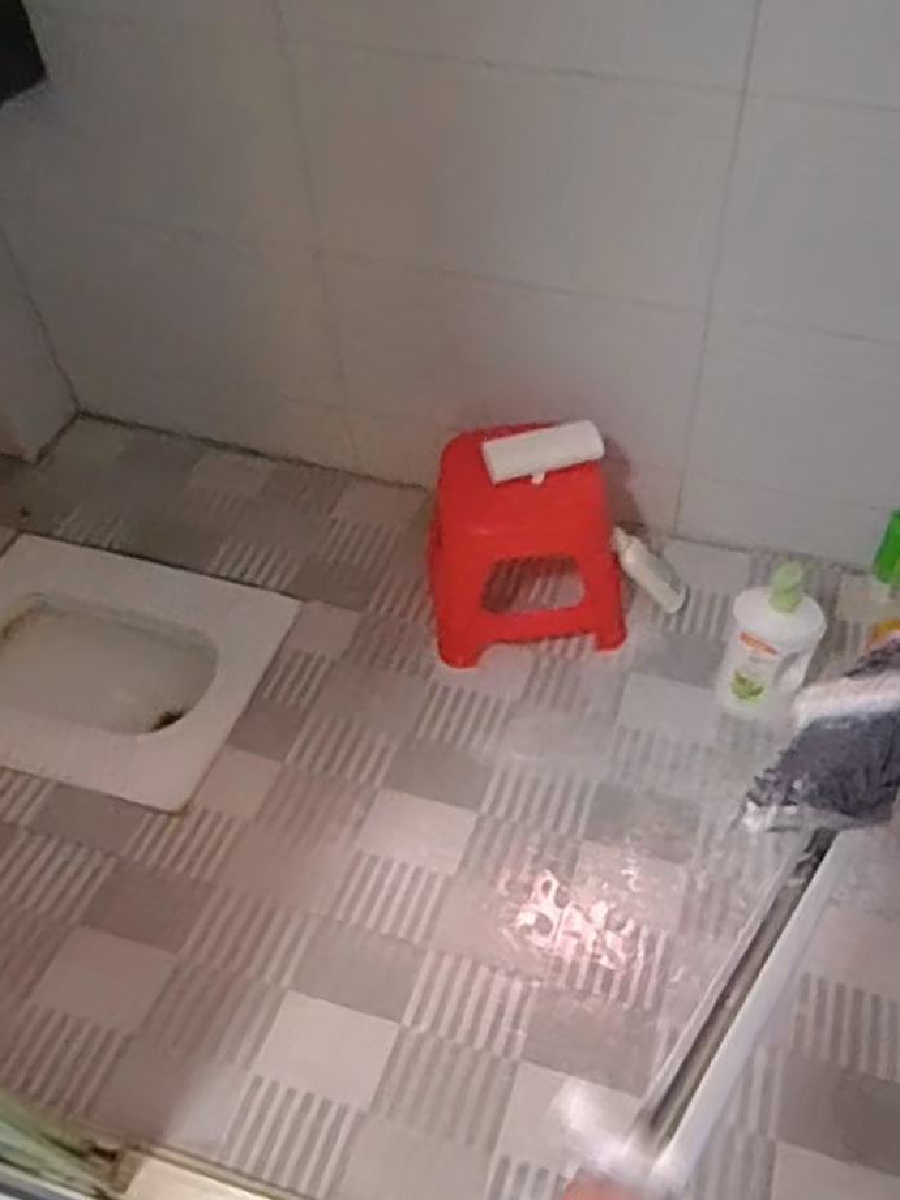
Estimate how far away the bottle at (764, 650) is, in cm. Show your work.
Endpoints: (791, 560), (757, 719)
True size ≈ 23.2 cm
Size in pixels = √((791 − 757)² + (719 − 560)²) = 163 px
Focal length ≈ 980 px
Depth = focal length × true size / size in pixels = 980 × 23.2 / 163 = 139.5 cm
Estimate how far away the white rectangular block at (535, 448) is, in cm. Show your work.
Endpoints: (484, 466), (604, 441)
True size ≈ 18.0 cm
Size in pixels = √((604 − 484)² + (466 − 441)²) = 123 px
Depth = focal length × true size / size in pixels = 980 × 18.0 / 123 = 143.4 cm
